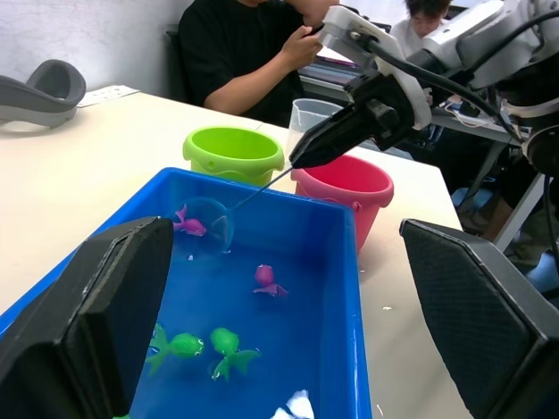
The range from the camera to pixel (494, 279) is 6.3 cm.
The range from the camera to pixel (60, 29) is 74.1 cm.
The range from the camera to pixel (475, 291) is 6.6 cm.
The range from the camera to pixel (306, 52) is 92.7 cm.
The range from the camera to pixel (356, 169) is 45.3 cm.
